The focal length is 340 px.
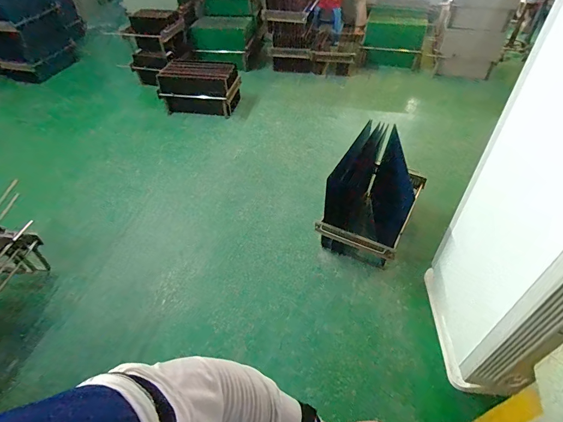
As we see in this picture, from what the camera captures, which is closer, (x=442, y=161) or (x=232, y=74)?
(x=442, y=161)

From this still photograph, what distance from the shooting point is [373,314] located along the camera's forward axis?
167.1 cm

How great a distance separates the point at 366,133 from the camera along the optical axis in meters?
1.836

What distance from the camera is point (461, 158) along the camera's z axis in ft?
8.193

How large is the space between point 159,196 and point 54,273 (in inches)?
29.42

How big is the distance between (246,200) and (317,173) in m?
0.521

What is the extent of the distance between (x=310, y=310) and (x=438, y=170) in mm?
1288

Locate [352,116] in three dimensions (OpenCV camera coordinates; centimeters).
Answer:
(53.3, -71.5, 258.8)

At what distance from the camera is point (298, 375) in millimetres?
1521

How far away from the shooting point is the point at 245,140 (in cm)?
267.2

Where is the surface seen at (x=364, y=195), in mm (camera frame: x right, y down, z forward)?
(446, -84, 1849)

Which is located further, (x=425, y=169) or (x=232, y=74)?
(x=232, y=74)

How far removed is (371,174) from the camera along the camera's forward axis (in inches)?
73.42

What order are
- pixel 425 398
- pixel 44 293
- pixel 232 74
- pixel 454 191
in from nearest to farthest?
pixel 425 398
pixel 44 293
pixel 454 191
pixel 232 74

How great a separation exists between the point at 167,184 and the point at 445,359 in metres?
1.945

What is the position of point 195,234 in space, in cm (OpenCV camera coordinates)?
(-51.9, 14.0, 207.0)

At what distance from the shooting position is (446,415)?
1.347 m

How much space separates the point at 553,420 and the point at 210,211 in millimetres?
1882

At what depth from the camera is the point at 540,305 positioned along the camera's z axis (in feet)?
3.096

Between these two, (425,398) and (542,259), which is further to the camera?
(425,398)

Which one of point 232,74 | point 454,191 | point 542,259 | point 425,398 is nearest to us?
point 542,259

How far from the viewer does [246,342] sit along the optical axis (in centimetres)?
161.9

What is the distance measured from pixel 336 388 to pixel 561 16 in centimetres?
147.4
